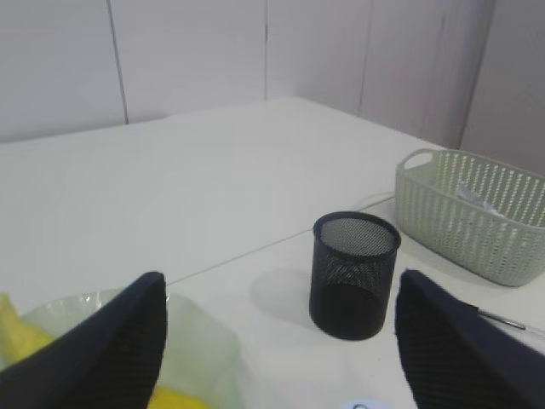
Q1. Is the basket near x=498, y=244 at a distance of less than 0.8 m from the tips of the gripper fingers?
A1. Yes

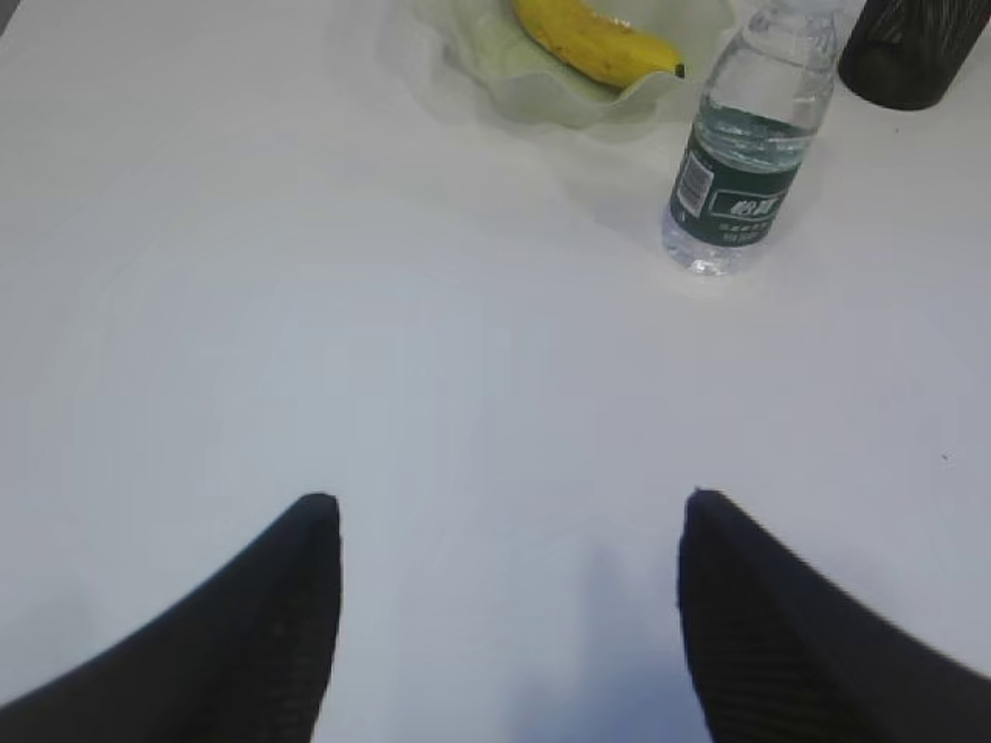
Q2. Is the bottle at a distance of less than 0.2 m from the tips of the gripper fingers?
A2. No

